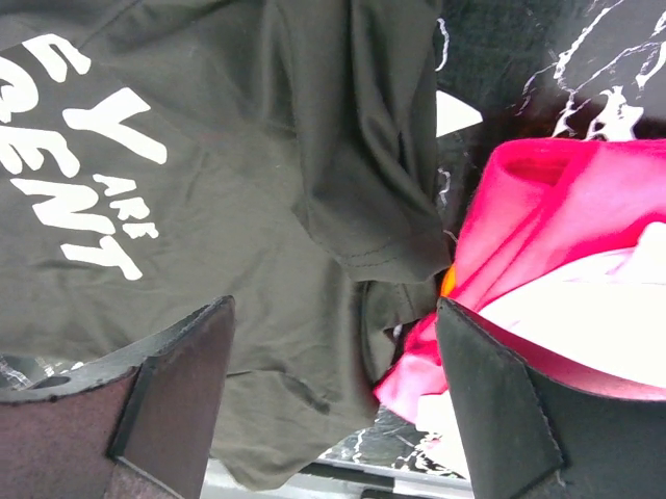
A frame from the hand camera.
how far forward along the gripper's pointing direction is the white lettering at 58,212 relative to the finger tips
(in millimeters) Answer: 97 millimeters
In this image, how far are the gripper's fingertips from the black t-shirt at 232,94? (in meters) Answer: 0.098 meters
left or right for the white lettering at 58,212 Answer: Left
